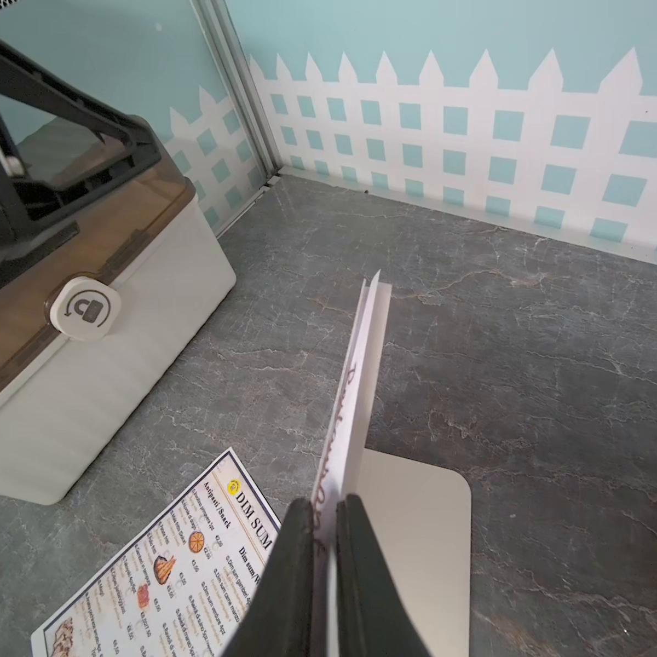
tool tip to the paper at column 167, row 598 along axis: 0.108 m
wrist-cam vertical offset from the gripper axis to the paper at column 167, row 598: 0.234 m down
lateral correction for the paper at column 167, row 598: 0.129 m to the left
